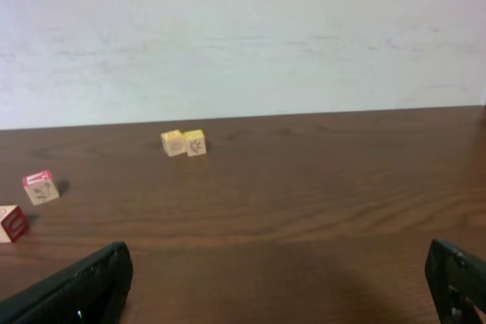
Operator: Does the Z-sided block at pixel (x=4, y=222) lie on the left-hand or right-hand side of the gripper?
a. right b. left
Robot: b
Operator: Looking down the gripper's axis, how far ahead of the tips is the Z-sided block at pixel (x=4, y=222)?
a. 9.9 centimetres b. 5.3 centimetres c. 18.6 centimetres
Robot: c
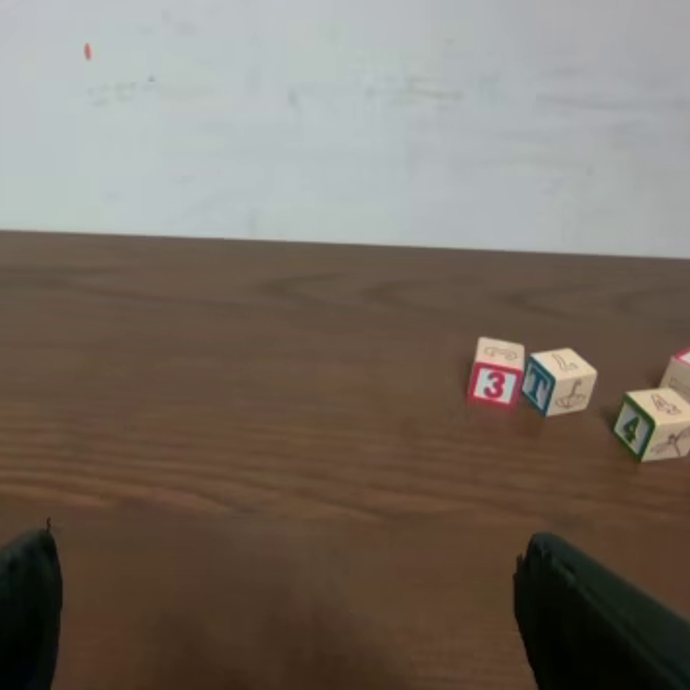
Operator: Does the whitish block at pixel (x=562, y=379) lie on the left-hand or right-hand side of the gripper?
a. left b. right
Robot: b
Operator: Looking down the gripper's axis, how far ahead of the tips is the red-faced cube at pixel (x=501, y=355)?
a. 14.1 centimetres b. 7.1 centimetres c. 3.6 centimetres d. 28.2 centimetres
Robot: d
